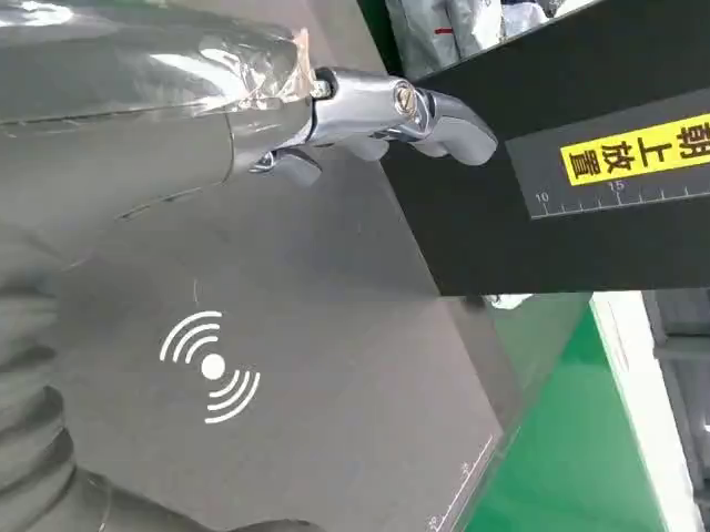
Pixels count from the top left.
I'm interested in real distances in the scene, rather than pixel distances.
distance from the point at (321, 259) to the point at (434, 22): 19.1 cm
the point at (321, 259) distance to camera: 27.7 cm
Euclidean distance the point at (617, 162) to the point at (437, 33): 17.6 cm
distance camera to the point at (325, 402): 27.0 cm
